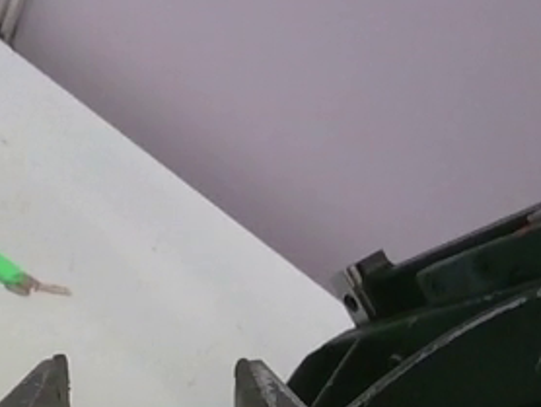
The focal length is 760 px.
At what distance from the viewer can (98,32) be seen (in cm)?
93.3

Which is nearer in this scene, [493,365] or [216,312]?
[493,365]

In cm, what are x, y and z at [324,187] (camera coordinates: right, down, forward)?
(5.7, -1.6, 86.3)

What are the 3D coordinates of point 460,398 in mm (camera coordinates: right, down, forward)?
(42, 43, 172)

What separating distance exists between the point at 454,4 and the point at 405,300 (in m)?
0.608

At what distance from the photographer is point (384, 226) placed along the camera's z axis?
0.847m

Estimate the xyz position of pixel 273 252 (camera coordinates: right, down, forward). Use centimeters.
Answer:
(0.2, 5.2, 81.5)

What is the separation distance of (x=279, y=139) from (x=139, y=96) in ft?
0.615

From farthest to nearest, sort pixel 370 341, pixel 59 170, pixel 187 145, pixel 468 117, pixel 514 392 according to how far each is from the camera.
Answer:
pixel 187 145, pixel 468 117, pixel 59 170, pixel 370 341, pixel 514 392

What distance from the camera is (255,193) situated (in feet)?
2.940

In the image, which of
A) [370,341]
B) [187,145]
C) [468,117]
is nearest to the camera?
[370,341]

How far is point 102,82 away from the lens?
94.4 cm

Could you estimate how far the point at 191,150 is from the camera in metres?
0.917

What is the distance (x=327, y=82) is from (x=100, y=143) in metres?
0.251

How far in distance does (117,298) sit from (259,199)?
0.324 meters

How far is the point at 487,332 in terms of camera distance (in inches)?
6.64

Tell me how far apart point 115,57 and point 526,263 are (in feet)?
2.676

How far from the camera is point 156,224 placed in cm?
73.6

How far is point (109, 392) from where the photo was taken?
1.664 feet

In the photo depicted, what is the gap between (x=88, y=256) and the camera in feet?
2.066

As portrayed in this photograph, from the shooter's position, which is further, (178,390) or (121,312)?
(121,312)

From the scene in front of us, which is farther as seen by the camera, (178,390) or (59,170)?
(59,170)

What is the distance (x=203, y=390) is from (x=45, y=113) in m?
0.391
